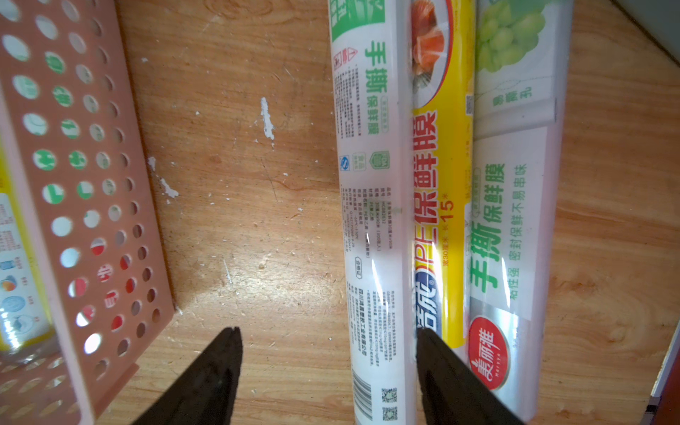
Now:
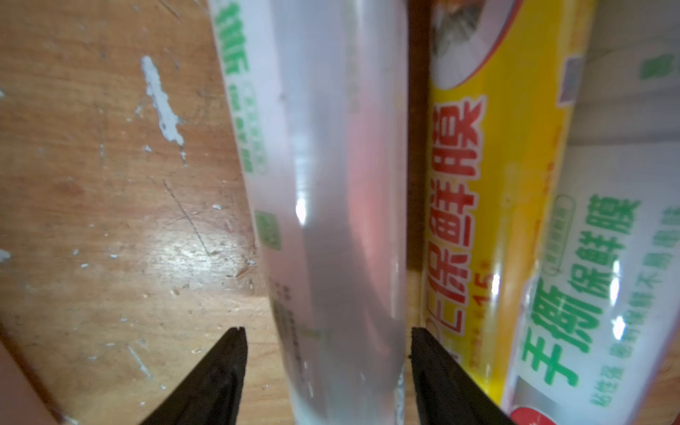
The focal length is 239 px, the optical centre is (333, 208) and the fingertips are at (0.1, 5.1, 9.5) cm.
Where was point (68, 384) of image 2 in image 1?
[185, 282]
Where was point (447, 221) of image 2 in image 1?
[423, 176]
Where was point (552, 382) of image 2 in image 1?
[485, 290]
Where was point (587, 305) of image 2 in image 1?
[493, 229]
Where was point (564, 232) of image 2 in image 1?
[478, 188]
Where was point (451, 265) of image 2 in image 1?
[427, 201]
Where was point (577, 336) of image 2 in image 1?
[492, 251]
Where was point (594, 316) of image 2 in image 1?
[497, 235]
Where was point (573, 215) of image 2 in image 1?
[480, 177]
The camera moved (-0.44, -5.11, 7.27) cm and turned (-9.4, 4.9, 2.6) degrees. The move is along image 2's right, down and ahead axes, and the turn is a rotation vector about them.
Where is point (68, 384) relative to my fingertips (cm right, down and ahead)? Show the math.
Same point in image 1: (185, 282)
Lens distortion: small
With the camera's turn undone = (185, 282) rotated by (9.4, -4.9, -2.6) degrees = (165, 251)
Parallax in y = 251 - 384 = -133 px
Pixels from centre = 251 - 208 = 43 px
Depth = (focal length · move down - pixels from centre · move ahead) / parallax = (239 · (-5.11) - 43 · 7.27) / (-133) = (-1221.29 - 312.61) / (-133) = -1533.9 / (-133) = 11.5 cm
Right of the camera ≈ -12.8 cm
Down from the camera ≈ 7.9 cm
Offset = (right, down, depth) - fingertips = (-12.8, 7.9, 11.5) - (0.1, 5.1, 9.5) = (-12.9, 2.8, 2.0) cm
If I closed now, would that point be between the fingertips? no
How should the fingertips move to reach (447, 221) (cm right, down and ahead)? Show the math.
Same point in image 1: (423, 176)
Lens distortion: small
With the camera's turn undone = (423, 176) rotated by (9.4, -4.9, -2.6) degrees = (401, 133)
Parallax in y = 133 - 221 = -88 px
Pixels from centre = 133 - 208 = -75 px
Depth = (focal length · move down - pixels from centre · move ahead) / parallax = (239 · (-5.11) - (-75) · 7.27) / (-88) = (-1221.29 - (-545.25)) / (-88) = -676.04 / (-88) = 7.7 cm
Right of the camera = (x - centre x) · depth / focal length = (447 - 333) · 7.7 / 239 = 3.7 cm
Down from the camera = (y - centre y) · depth / focal length = (221 - 208) · 7.7 / 239 = 0.4 cm
Offset = (right, down, depth) - fingertips = (3.7, 0.4, 7.7) - (0.1, 5.1, 9.5) = (3.6, -4.7, -1.8) cm
If I closed now, would that point be between the fingertips? no
